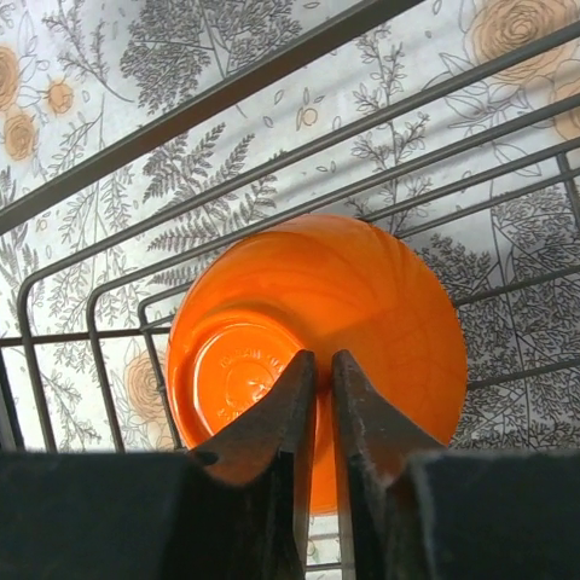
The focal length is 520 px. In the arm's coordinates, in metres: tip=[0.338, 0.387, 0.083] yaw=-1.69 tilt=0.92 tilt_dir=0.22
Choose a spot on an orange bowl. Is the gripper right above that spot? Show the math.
Orange bowl: at (320, 286)
Where the gripper would land: (401, 333)
Error right in the image ≈ -0.003 m
Error up in the image ≈ 0.021 m
Image right, in the arm's axes = (cos(yaw), sin(yaw)) = (cos(-1.69), sin(-1.69)) = (-0.119, -0.993)
Image up, in the arm's axes = (-sin(yaw), cos(yaw)) = (0.993, -0.119)
Move = error right × image right + error up × image up = -0.003 × (-0.119, -0.993) + 0.021 × (0.993, -0.119) = (0.021, 0.000) m
Goal = tip + move = (0.338, 0.387) + (0.021, 0.000) = (0.359, 0.387) m
Distance to move = √(0.021² + 0.000²) = 0.021 m
Lined up (within 0.02 m)? 0.021 ≥ 0.02, so no
